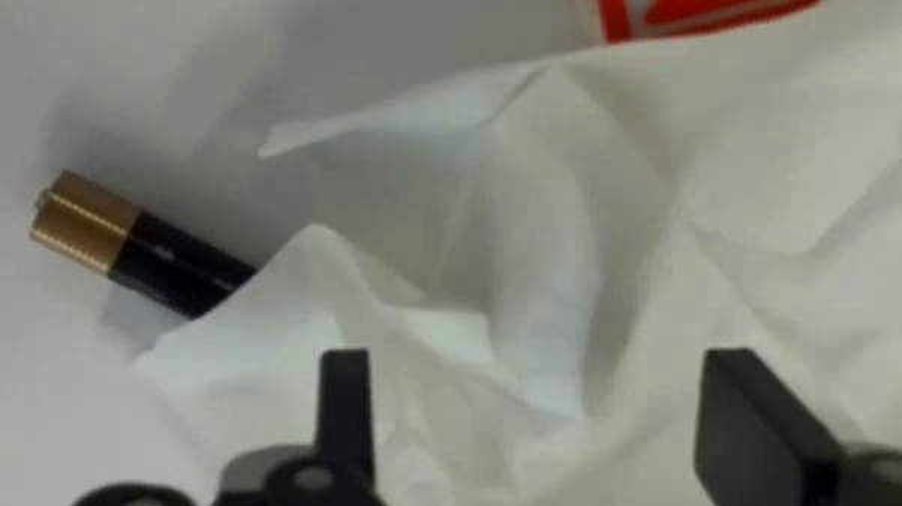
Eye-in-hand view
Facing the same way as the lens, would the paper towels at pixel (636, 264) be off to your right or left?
right
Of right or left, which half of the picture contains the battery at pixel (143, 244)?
left
